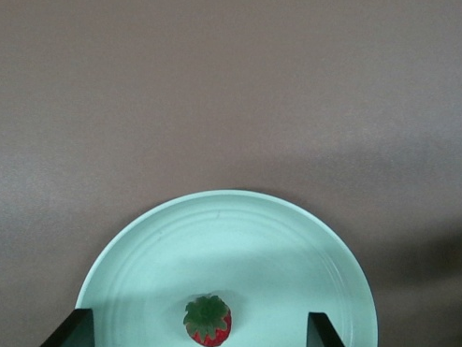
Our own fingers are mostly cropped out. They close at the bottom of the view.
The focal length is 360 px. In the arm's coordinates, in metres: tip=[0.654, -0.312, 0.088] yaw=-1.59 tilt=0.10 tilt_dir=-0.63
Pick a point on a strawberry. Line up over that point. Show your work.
Strawberry: pixel (207, 321)
Spot straight below the gripper: (201, 283)
Gap right in the image ≈ 0.003 m
Gap up in the image ≈ -0.018 m
Image right, in the arm's axes = (cos(yaw), sin(yaw)) = (cos(-1.59), sin(-1.59)) = (-0.019, -1.000)
Image up, in the arm's axes = (-sin(yaw), cos(yaw)) = (1.000, -0.019)
Move = gap right · image right + gap up · image up = 0.003 · (-0.019, -1.000) + (-0.018) · (1.000, -0.019) = (-0.018, -0.003) m
Target = tip + move = (0.654, -0.312) + (-0.018, -0.003) = (0.636, -0.315) m
Distance to move = √((-0.018)² + (-0.003)²) = 0.018 m
Already lined up (within 0.02 m)? 0.018 < 0.02, so yes
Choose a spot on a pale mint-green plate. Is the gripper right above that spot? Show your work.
Pale mint-green plate: pixel (246, 247)
Spot straight below the gripper: (201, 283)
Gap right in the image ≈ 0.032 m
Gap up in the image ≈ 0.026 m
Image right, in the arm's axes = (cos(yaw), sin(yaw)) = (cos(-1.59), sin(-1.59)) = (-0.019, -1.000)
Image up, in the arm's axes = (-sin(yaw), cos(yaw)) = (1.000, -0.019)
Move = gap right · image right + gap up · image up = 0.032 · (-0.019, -1.000) + 0.026 · (1.000, -0.019) = (0.025, -0.032) m
Target = tip + move = (0.654, -0.312) + (0.025, -0.032) = (0.679, -0.344) m
Distance to move = √(0.025² + (-0.032)²) = 0.041 m
Lined up (within 0.02 m)? 0.041 ≥ 0.02, so no
